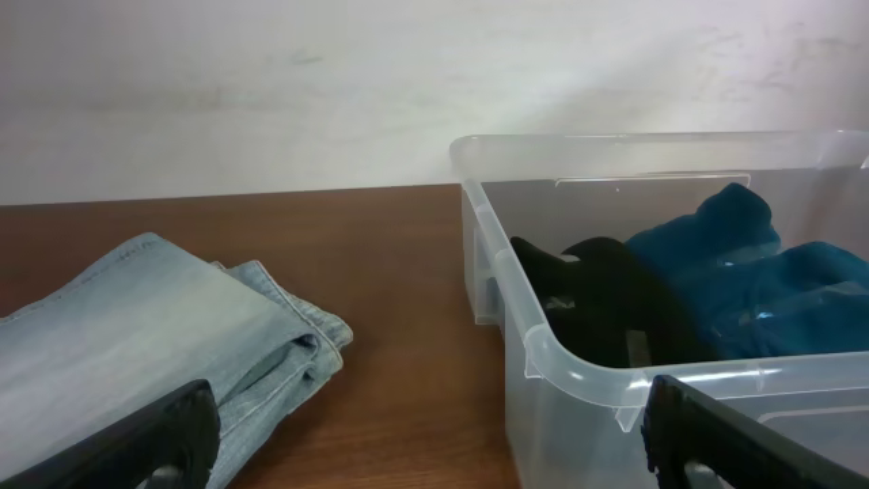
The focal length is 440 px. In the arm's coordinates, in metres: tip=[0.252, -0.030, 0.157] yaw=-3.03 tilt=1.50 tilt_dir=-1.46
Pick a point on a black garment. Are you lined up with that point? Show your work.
Black garment: at (604, 298)
Going straight down, the gripper lands: below the image
Offset right in the image ≈ 0.120 m
Offset up in the image ≈ 0.180 m
Image right, in the arm's axes = (cos(yaw), sin(yaw)) = (cos(-3.03), sin(-3.03)) = (-0.994, -0.111)
Image up, in the arm's axes = (-sin(yaw), cos(yaw)) = (0.111, -0.994)
Move = offset right × image right + offset up × image up = 0.120 × (-0.994, -0.111) + 0.180 × (0.111, -0.994) = (-0.099, -0.192) m
Goal = tip + move = (0.252, -0.030) + (-0.099, -0.192) = (0.153, -0.222) m
Distance to move = √((-0.099)² + (-0.192)²) = 0.216 m
Lined up (within 0.02 m)? 0.216 ≥ 0.02, so no
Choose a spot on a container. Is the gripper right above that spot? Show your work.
Container: at (560, 189)
Going straight down, the gripper lands: below the image
Offset right in the image ≈ 0.113 m
Offset up in the image ≈ 0.302 m
Image right, in the arm's axes = (cos(yaw), sin(yaw)) = (cos(-3.03), sin(-3.03)) = (-0.994, -0.111)
Image up, in the arm's axes = (-sin(yaw), cos(yaw)) = (0.111, -0.994)
Move = offset right × image right + offset up × image up = 0.113 × (-0.994, -0.111) + 0.302 × (0.111, -0.994) = (-0.079, -0.313) m
Goal = tip + move = (0.252, -0.030) + (-0.079, -0.313) = (0.173, -0.343) m
Distance to move = √((-0.079)² + (-0.313)²) = 0.323 m
Lined up (within 0.02 m)? 0.323 ≥ 0.02, so no
